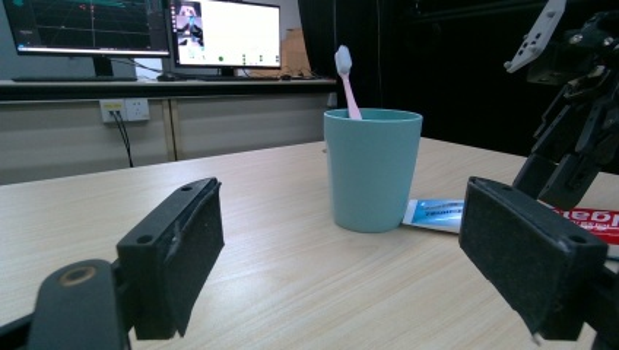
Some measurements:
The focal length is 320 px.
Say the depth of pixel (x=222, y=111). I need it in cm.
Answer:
148.5 cm or so.
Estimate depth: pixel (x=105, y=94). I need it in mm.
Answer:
I'd say 1040 mm.
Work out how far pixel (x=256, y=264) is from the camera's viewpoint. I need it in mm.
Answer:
That's 235 mm.
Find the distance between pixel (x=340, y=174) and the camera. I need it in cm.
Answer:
Pixel (x=340, y=174) sits about 27.0 cm away.
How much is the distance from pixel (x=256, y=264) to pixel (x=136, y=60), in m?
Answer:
They're about 1.750 m apart.
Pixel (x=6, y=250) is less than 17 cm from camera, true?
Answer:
no
